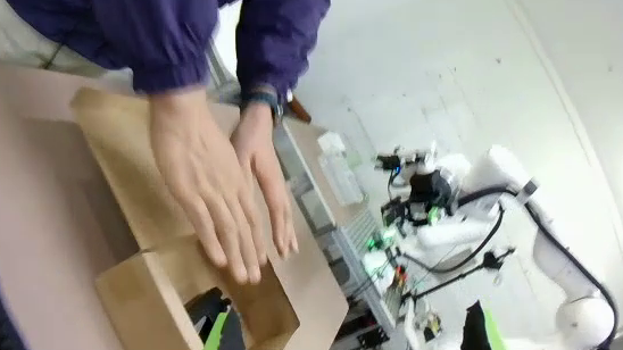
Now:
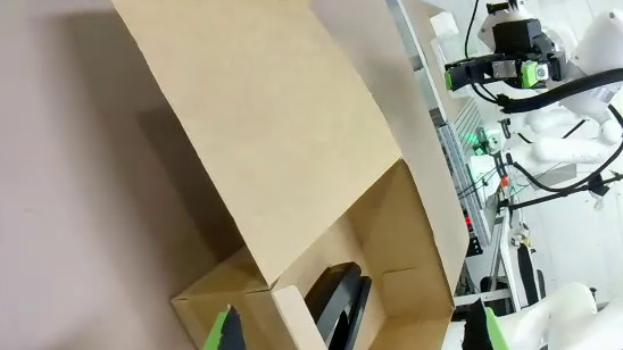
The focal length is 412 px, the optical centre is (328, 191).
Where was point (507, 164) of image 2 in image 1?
[397, 255]
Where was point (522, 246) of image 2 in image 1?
[428, 329]
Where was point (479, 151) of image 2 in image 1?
[373, 249]
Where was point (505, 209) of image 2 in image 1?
[409, 300]
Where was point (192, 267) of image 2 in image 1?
[108, 268]
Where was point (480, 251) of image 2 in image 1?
[387, 338]
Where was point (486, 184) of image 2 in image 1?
[381, 277]
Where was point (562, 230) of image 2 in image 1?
hidden
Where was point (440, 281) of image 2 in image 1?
[285, 302]
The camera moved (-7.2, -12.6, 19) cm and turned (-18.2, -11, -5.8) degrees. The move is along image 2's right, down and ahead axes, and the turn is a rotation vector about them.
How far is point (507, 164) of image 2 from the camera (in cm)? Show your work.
In image 1: (397, 255)
Lens distortion: too large to triangulate
Depth by eye ≈ 167.3 cm
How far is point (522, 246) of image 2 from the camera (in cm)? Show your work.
In image 1: (428, 329)
Lens distortion: too large to triangulate
Depth by eye ≈ 186.1 cm
